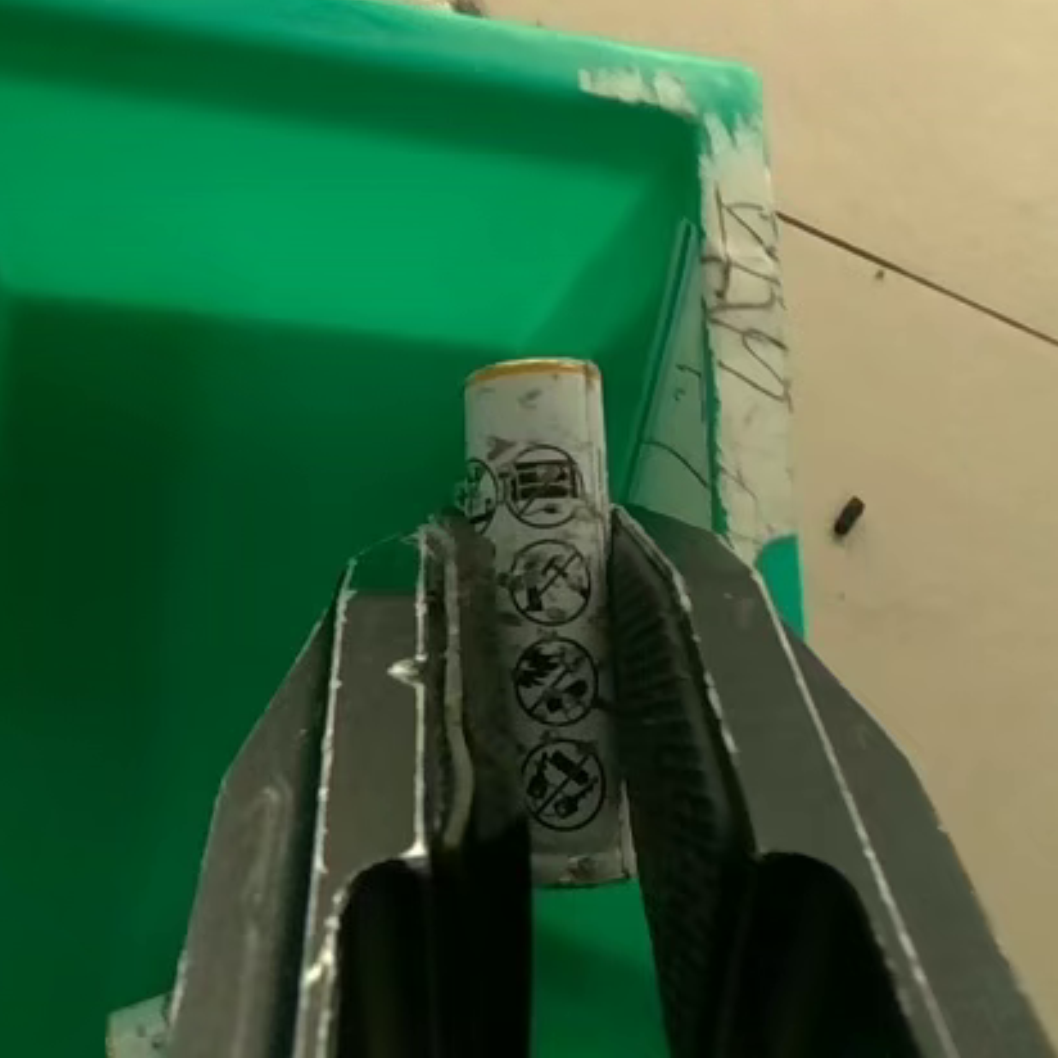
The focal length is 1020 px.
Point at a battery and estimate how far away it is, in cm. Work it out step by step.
Position in the image: (532, 481)
Edges: (529, 360), (556, 883)
Apparent span = sqrt((556 - 529)^2 + (883 - 360)^2) = 524 px
Physical span: about 4.7 cm
Distance = focal length * physical span / apparent span = 1020 * 4.7 / 524 = 9.1 cm
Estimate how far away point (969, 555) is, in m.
0.197
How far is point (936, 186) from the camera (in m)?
0.231
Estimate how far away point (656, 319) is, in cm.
14.3
